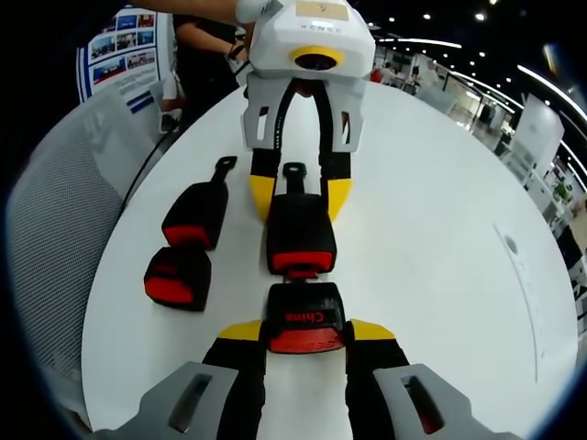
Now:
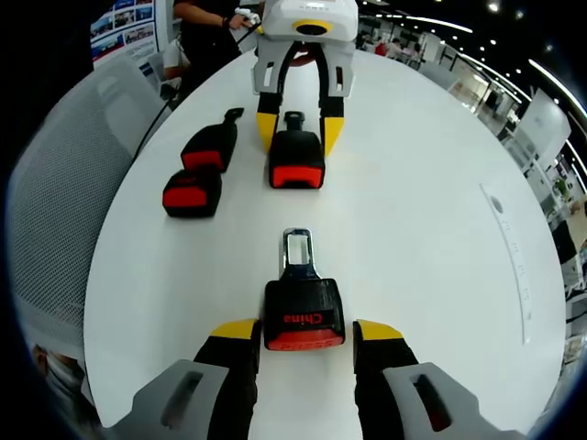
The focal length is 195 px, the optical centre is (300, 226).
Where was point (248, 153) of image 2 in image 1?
[241, 220]
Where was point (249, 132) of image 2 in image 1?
[243, 190]
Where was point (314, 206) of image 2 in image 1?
hidden
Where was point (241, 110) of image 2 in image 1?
[234, 159]
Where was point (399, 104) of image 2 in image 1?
[405, 139]
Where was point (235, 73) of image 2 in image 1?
[230, 111]
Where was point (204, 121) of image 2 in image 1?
[193, 172]
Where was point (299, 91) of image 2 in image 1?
[299, 129]
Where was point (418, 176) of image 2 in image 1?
[436, 232]
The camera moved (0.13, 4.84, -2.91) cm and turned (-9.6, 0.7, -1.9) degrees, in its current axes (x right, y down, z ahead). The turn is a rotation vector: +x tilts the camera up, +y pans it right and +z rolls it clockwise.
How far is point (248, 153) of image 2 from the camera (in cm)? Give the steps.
Same point in image 1: (241, 220)
Lens distortion: too large to triangulate
Estimated depth: about 21.5 cm
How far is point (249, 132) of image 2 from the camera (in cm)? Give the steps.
Same point in image 1: (243, 190)
Lens distortion: too large to triangulate
Estimated depth: about 23.8 cm
